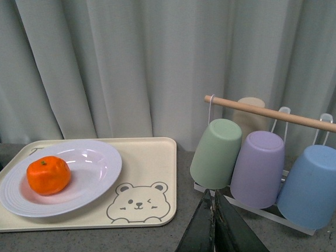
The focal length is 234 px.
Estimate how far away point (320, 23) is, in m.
0.447
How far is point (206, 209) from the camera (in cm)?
8.5
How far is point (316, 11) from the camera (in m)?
0.441
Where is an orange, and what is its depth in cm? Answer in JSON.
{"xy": [49, 174], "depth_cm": 43.0}
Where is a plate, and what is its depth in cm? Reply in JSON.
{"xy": [94, 176], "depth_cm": 49.9}
